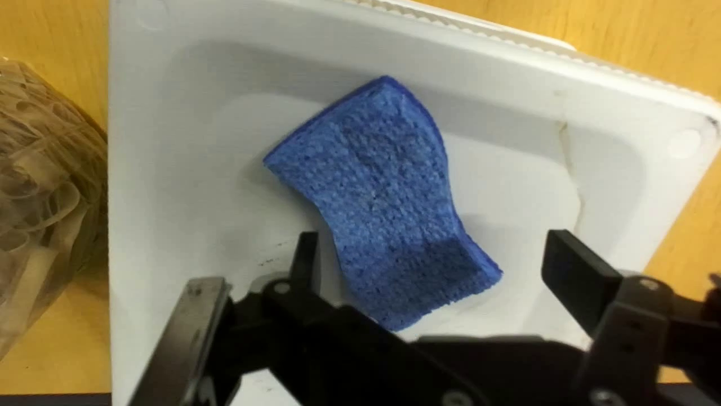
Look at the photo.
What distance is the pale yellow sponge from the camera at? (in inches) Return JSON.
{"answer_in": null}
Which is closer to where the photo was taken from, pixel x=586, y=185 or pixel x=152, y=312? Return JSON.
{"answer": "pixel x=586, y=185"}
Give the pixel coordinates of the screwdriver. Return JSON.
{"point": null}
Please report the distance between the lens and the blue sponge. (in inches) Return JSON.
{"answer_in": 7.2}
